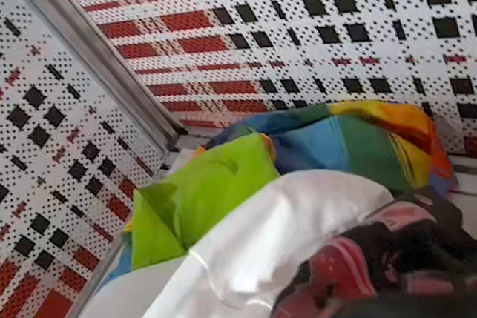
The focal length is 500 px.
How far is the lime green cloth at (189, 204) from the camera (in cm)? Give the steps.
Actual size: about 16.3 cm
Edges: (131, 239), (272, 157)
Size in pixels = sqrt((272 - 131)^2 + (239 - 157)^2) = 163 px
Distance = focal length * actual size / size in pixels = 500 * 16.3 / 163 = 50.0 cm
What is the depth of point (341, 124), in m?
0.511
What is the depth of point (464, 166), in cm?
50.1
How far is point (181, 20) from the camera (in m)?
0.551
